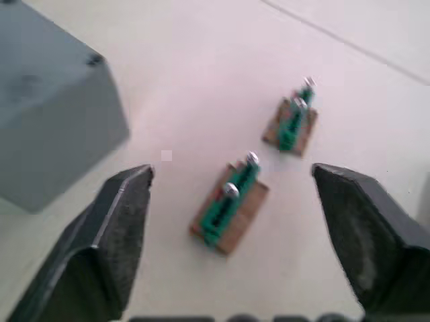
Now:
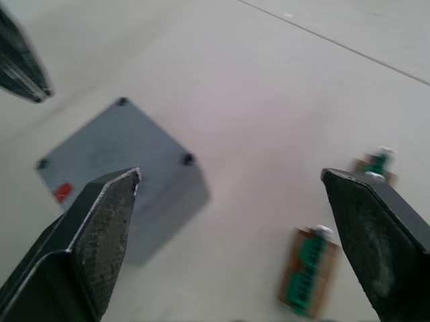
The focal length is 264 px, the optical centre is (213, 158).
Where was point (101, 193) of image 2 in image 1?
on the gripper
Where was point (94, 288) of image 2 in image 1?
on the gripper
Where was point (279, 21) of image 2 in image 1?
out of view
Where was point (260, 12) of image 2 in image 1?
out of view
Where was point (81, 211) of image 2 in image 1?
on the gripper
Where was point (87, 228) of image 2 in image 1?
on the gripper
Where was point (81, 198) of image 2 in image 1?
on the gripper
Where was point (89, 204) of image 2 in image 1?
on the gripper
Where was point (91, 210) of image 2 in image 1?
on the gripper
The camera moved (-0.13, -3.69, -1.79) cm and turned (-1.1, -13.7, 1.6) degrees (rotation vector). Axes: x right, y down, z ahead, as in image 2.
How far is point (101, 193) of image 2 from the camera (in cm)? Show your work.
In image 1: it moves with the camera, so can't triangulate
Depth by eye ~ 7.0 cm
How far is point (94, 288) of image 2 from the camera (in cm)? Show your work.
In image 1: it moves with the camera, so can't triangulate
Depth by eye ~ 6.3 cm
